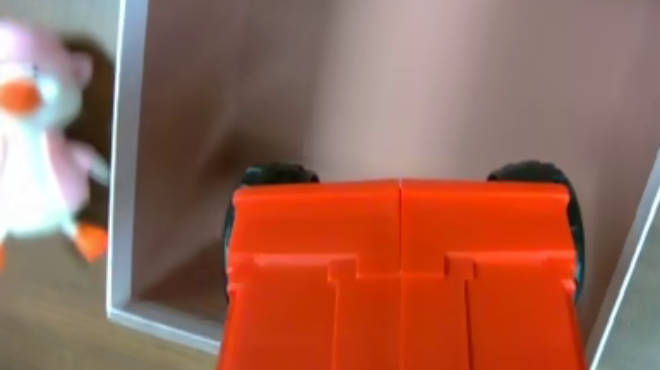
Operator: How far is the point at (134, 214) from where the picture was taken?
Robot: 9.2 in or so.
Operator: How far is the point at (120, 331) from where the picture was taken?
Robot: 14.2 in or so.
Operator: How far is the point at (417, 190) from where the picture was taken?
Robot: 3.3 in or so.
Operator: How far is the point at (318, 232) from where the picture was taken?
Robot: 3.2 in or so.
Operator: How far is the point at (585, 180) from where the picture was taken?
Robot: 10.0 in or so.
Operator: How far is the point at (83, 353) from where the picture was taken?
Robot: 14.7 in or so.
